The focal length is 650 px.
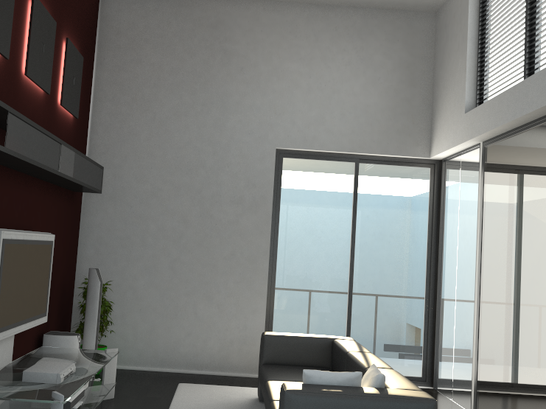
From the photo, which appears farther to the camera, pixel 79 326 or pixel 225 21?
pixel 225 21

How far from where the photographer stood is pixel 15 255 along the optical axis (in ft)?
15.6

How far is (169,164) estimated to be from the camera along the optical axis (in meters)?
7.72

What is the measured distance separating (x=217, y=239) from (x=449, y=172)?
2.81 metres

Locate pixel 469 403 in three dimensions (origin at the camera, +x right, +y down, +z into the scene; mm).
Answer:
(1950, 1983, 6657)

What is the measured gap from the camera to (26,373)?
457 centimetres

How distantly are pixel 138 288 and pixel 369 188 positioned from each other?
3.01 metres

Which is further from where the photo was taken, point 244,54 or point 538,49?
point 244,54

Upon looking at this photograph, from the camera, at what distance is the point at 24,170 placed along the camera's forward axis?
204 inches

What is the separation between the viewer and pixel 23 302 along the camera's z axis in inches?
199

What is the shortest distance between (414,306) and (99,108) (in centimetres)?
444

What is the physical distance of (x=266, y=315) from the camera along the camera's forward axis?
7.77 metres

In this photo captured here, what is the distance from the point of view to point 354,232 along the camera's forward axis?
25.9 feet

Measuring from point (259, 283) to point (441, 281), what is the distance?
2125 millimetres

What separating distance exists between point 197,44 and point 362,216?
2873mm

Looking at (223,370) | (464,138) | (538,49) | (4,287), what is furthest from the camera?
(223,370)

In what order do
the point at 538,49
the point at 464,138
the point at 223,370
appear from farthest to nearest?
the point at 223,370
the point at 464,138
the point at 538,49

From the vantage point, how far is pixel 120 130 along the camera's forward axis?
7.70 metres

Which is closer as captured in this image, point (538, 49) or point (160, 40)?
point (538, 49)

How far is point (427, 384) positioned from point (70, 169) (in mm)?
4829

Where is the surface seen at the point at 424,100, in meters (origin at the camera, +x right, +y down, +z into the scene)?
(1.82, -1.26, 7.97)

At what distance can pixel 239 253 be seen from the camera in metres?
7.70

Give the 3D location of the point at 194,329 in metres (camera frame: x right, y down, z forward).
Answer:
(-0.92, 1.46, 7.60)
